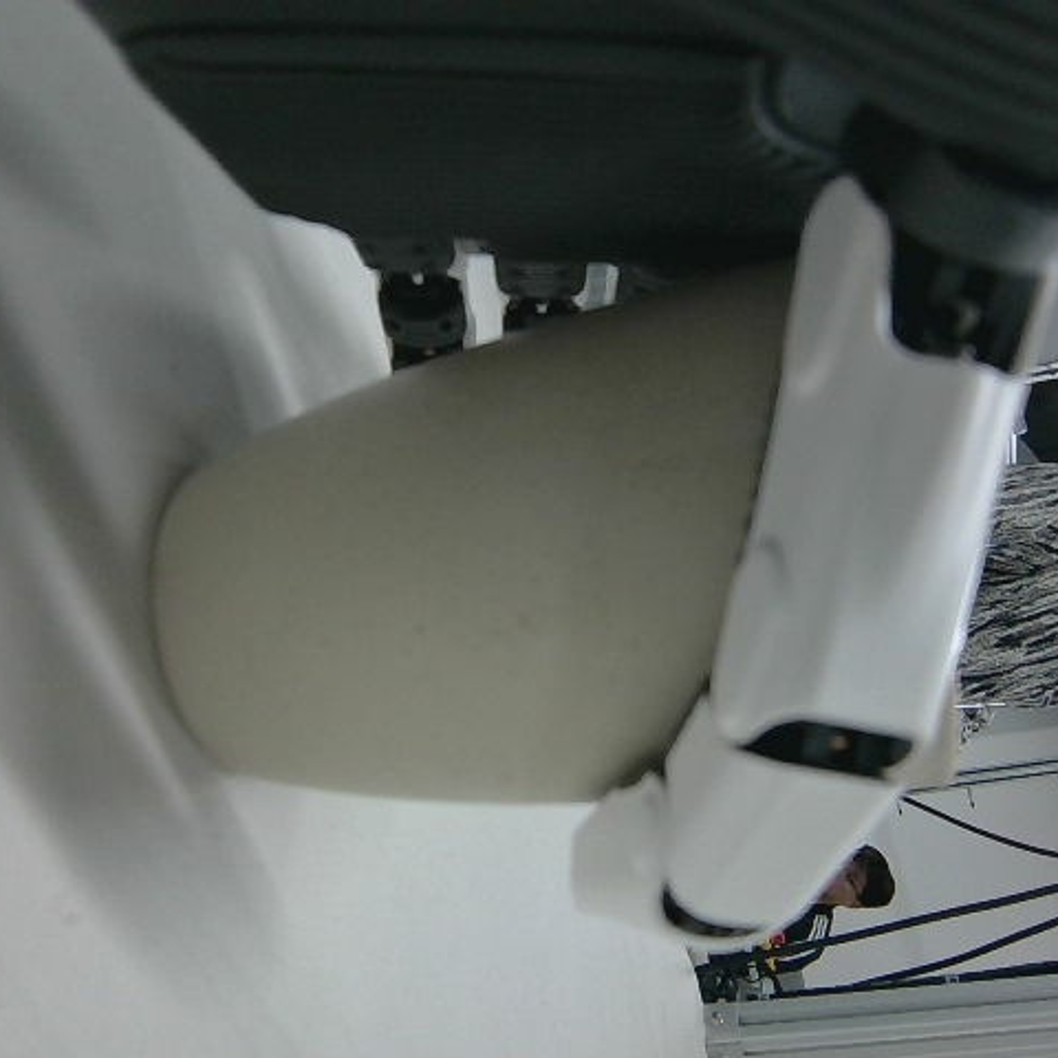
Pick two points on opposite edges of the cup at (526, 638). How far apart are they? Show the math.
True size: about 5.4 cm
Edges: (445, 358), (574, 800)
Size in the image = sqrt((574 - 445)^2 + (800 - 358)^2) = 460 px
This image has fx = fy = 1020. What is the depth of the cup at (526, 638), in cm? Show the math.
Distance from the camera = focal length * true size / size in the image = 1020 * 5.4 / 460 = 12.0 cm
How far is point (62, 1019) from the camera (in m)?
0.117
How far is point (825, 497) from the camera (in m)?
0.085
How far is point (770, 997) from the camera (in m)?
0.733
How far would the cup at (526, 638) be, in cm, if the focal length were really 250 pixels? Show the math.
Distance from the camera = focal length * true size / size in the image = 250 * 5.4 / 460 = 2.9 cm
